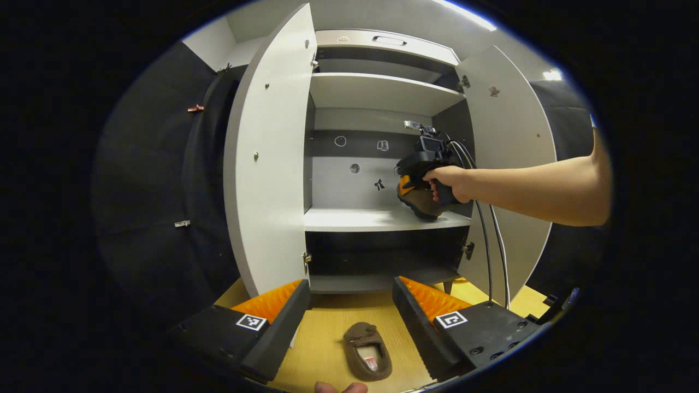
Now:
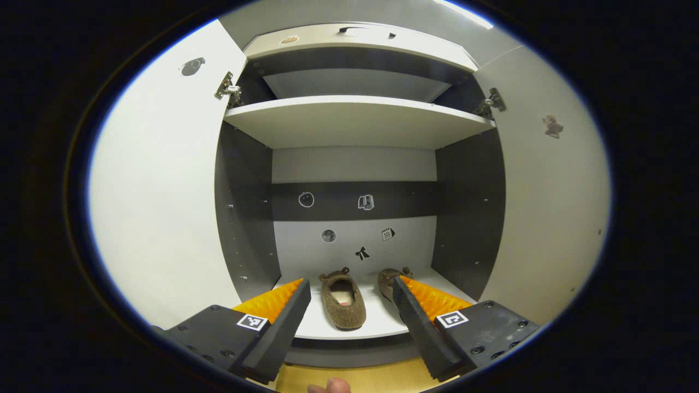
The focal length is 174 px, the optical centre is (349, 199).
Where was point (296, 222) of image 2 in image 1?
[331, 157]
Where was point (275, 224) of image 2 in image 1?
[314, 158]
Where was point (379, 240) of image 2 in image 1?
[392, 174]
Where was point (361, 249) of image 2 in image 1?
[379, 181]
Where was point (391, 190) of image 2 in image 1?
[401, 138]
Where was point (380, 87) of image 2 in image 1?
[395, 73]
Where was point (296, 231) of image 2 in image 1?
[331, 164]
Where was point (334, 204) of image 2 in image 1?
[360, 145]
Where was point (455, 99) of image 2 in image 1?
[444, 83]
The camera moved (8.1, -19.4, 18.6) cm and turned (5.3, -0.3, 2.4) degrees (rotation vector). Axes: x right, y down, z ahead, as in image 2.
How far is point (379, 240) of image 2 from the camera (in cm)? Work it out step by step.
Match in image 1: (392, 174)
Lens distortion: too large to triangulate
Estimated depth ≈ 50.4 cm
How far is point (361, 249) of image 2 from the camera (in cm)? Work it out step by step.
Match in image 1: (379, 181)
Lens distortion: too large to triangulate
Estimated depth ≈ 50.2 cm
